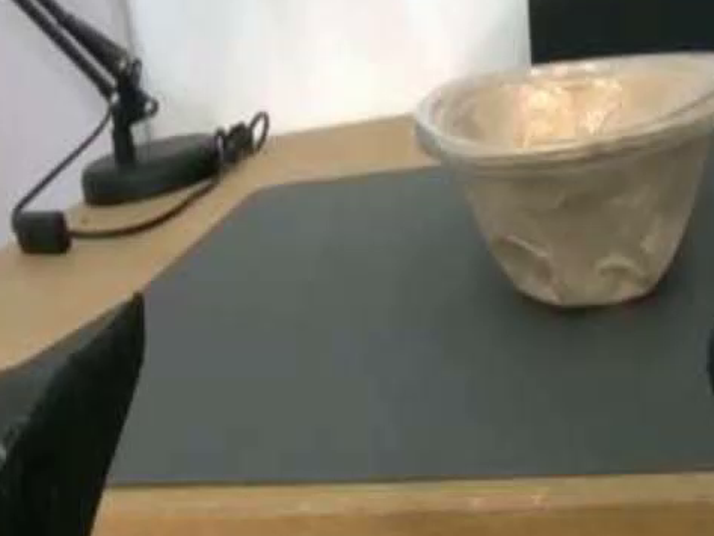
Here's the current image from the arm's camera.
The point at <446, 33> has a depth from the camera of 84 centimeters.
The distance from the camera to the point at <360, 55> is 87 centimeters.
Measured in 3D, the distance from the bowl near <584, 175> to the point at <314, 295> is 18 centimeters.
The Euclidean distance from the point at <559, 246> to the point at <649, 495> measures 10 centimeters.
The distance between the lens and the point at <559, 246> is 30 centimeters.
